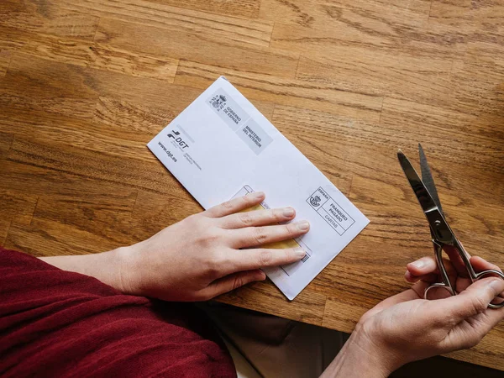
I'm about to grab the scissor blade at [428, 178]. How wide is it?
about 0.4 inches
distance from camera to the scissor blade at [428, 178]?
about 24.6 inches
